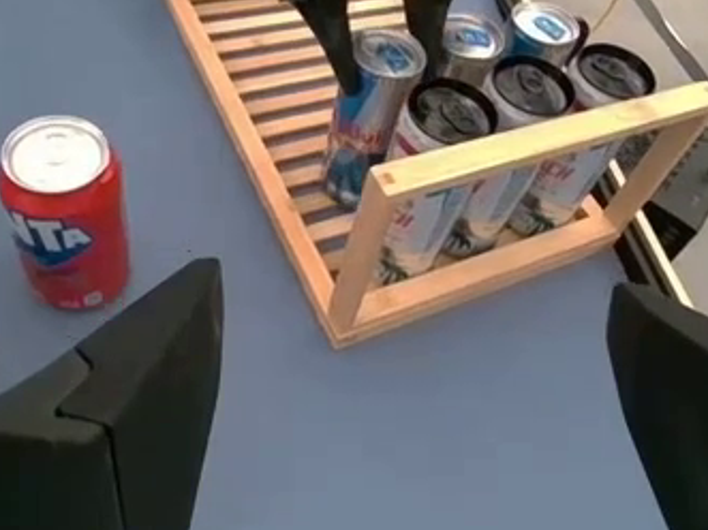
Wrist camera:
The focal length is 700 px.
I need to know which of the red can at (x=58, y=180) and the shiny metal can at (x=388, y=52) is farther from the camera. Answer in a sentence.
As for the red can at (x=58, y=180) and the shiny metal can at (x=388, y=52), the farther away is the shiny metal can.

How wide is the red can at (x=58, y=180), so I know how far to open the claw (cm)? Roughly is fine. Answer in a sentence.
Edge to edge, the red can at (x=58, y=180) spans 6cm.

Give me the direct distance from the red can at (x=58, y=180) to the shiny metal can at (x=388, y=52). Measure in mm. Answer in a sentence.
The straight-line distance between the red can at (x=58, y=180) and the shiny metal can at (x=388, y=52) is 212mm.

